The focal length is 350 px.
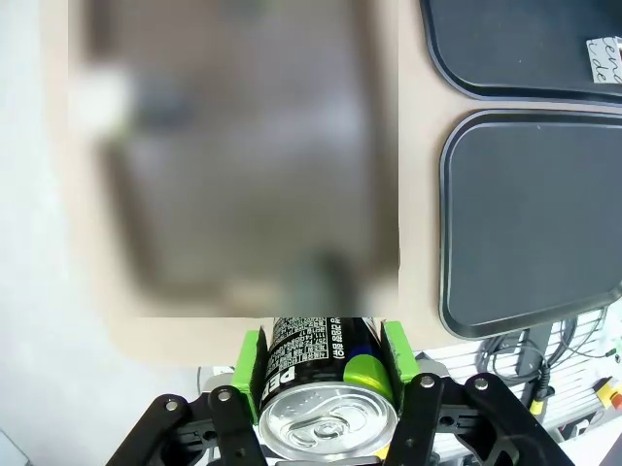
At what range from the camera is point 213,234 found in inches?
14.07

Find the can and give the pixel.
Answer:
[327, 374]

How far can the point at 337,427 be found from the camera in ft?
0.352

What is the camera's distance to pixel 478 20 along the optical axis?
0.273 m

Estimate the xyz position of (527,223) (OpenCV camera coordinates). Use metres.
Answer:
(0.244, -0.016, 0.347)

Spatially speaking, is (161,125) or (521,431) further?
(161,125)

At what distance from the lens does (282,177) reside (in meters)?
0.335

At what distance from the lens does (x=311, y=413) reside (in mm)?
105

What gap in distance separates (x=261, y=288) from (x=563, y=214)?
362mm

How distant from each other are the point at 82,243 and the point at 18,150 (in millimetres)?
155

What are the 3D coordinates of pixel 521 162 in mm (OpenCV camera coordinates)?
(224, -80, 323)

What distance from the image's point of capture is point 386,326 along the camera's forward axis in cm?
13.3

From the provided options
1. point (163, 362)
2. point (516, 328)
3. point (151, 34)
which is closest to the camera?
point (151, 34)

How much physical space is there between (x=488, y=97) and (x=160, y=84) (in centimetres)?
32.4

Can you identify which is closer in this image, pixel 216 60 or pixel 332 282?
pixel 216 60

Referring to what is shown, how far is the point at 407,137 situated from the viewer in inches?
12.63

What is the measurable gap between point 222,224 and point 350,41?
22.0cm

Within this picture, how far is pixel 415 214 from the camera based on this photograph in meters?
0.347
